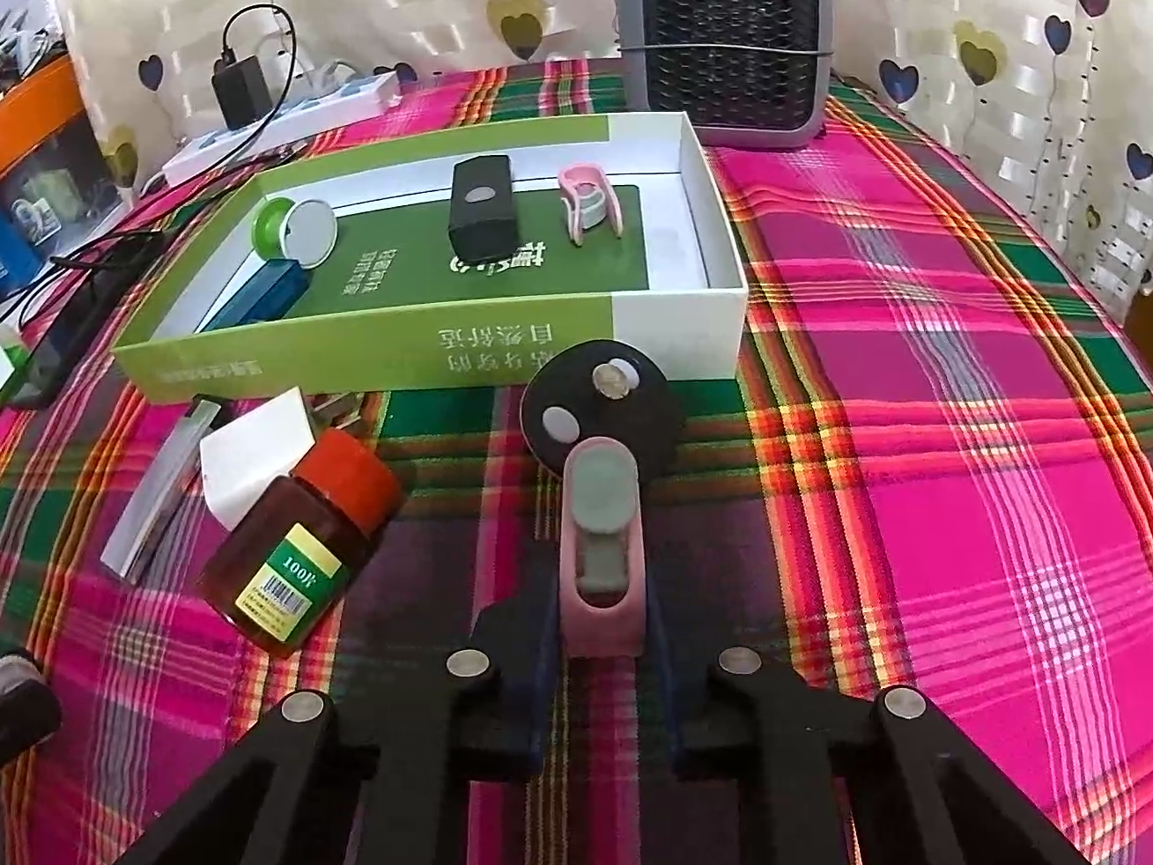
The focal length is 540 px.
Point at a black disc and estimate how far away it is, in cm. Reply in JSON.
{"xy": [601, 402], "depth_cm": 13.8}
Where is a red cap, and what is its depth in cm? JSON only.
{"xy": [350, 480], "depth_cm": 12.1}
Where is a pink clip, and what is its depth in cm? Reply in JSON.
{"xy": [589, 201], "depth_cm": 21.7}
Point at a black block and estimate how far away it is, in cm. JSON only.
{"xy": [479, 201], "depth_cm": 20.4}
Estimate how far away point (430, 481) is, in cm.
14.9
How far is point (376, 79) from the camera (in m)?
0.401
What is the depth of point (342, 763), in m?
0.062
